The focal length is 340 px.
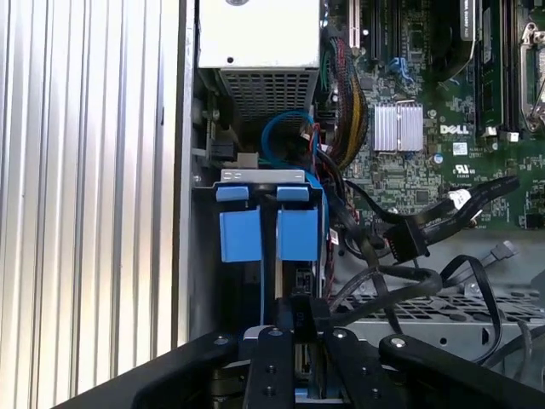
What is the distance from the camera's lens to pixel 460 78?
1.013 feet

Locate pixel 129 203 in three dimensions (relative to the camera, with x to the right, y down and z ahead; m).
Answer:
(-0.144, -0.005, 0.337)

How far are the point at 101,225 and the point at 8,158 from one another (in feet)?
0.398

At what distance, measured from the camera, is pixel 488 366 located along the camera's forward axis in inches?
8.32

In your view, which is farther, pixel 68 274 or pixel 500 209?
pixel 68 274

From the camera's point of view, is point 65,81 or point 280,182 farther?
point 65,81

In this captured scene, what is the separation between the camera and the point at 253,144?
0.258 metres

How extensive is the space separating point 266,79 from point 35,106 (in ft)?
0.957

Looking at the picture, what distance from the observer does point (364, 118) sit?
0.236 m

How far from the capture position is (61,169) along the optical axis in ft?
1.114

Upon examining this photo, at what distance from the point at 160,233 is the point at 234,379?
255 mm

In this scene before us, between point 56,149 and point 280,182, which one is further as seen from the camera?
point 56,149

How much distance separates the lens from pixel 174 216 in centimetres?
16.6

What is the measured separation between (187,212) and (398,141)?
0.215m

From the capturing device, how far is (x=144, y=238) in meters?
0.336

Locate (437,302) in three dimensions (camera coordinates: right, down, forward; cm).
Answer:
(13.9, 7.9, 28.4)

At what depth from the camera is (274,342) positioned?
108mm

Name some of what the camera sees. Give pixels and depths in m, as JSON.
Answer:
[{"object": "green motherboard", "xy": [427, 169], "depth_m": 0.308}]
